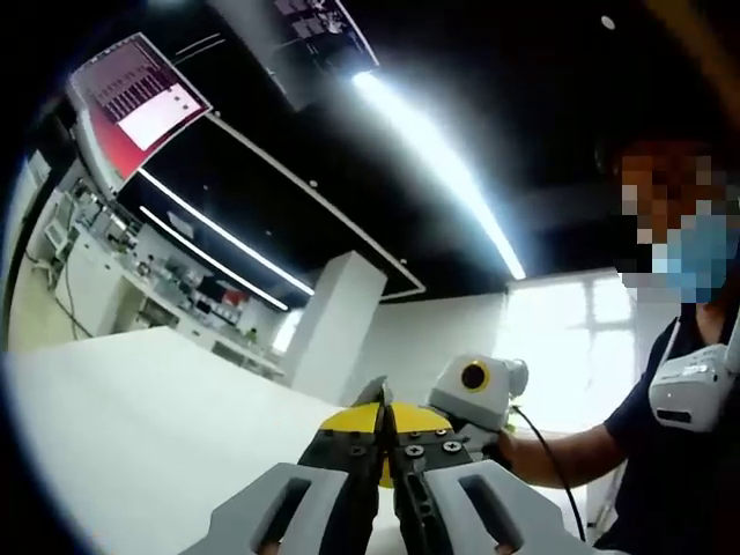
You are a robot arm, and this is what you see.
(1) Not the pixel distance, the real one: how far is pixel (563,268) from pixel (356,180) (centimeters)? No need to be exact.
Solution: Roughly 274 cm in a straight line.
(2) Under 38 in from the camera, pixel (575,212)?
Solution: No
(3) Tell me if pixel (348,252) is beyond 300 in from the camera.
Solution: No
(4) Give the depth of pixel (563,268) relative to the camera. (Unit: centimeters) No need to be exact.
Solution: 251 cm, roughly.
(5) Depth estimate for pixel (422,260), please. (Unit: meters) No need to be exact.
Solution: It's about 3.26 m away.
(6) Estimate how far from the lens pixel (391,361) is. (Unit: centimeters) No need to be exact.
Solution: 373 cm.
